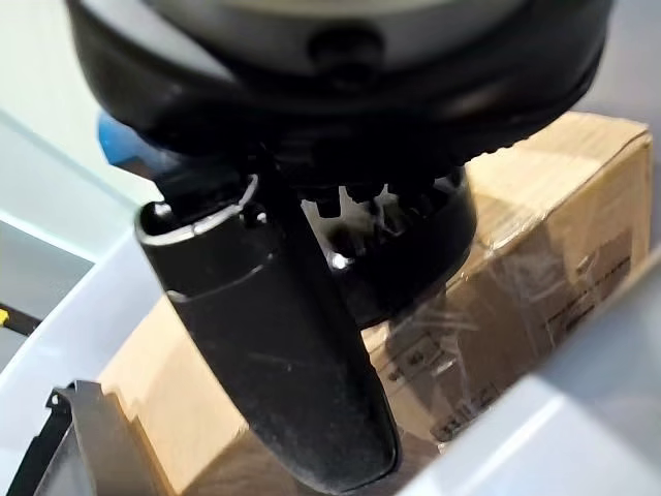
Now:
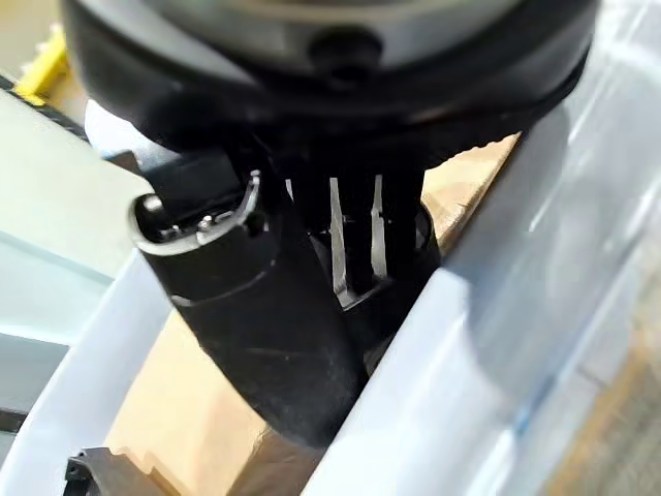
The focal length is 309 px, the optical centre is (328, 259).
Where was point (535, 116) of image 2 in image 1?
on the gripper
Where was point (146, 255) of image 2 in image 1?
on the gripper
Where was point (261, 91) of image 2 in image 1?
on the gripper
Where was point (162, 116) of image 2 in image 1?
on the gripper
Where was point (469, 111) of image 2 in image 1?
on the gripper
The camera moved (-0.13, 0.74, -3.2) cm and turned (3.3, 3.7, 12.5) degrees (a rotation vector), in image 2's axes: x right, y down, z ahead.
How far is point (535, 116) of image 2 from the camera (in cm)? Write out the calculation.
Match in image 1: it moves with the camera, so can't triangulate
Depth by eye ≈ 6.0 cm
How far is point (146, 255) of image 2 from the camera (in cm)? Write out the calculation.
Match in image 1: it moves with the camera, so can't triangulate
Depth by eye ≈ 5.6 cm
